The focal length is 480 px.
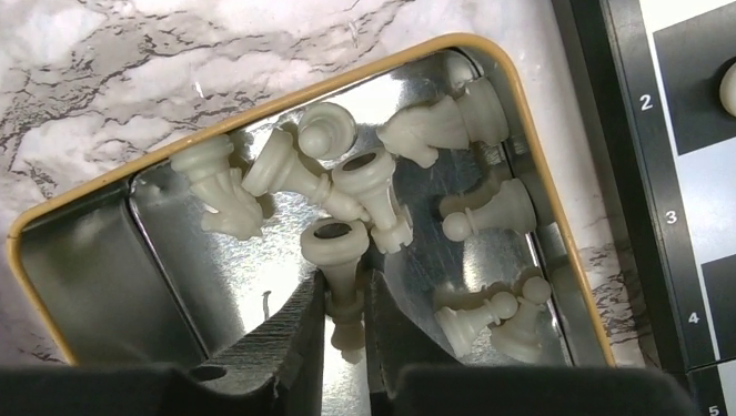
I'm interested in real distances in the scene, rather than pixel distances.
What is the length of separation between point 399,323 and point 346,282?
44 mm

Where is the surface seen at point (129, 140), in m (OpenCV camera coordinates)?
(-0.074, -0.021, 0.148)

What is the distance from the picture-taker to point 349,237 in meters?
0.137

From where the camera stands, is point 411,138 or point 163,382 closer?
point 163,382

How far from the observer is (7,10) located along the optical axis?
14.1cm

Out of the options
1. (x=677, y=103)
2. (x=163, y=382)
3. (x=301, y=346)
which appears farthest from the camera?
(x=677, y=103)

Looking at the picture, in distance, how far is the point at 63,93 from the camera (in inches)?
5.75

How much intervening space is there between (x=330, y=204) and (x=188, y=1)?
0.070 m

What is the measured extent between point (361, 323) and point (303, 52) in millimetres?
81

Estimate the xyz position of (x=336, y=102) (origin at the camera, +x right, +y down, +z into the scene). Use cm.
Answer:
(-0.9, -3.0, 13.8)

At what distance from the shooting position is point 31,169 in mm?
154

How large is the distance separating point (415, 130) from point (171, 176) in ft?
0.250

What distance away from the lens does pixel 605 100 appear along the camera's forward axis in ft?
0.394

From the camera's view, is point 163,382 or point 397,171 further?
point 397,171

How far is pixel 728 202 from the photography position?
12.4cm

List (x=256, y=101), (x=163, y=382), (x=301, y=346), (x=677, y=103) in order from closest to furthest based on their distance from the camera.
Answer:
(x=163, y=382)
(x=301, y=346)
(x=677, y=103)
(x=256, y=101)

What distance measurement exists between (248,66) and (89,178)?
64 mm

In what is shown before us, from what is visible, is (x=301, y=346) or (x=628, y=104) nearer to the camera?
(x=301, y=346)

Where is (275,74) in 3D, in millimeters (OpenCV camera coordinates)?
(-27, -38, 140)

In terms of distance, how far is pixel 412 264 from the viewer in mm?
151

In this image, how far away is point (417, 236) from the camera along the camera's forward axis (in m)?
0.148

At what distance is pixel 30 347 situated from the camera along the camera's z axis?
0.567 ft

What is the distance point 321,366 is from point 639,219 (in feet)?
0.301
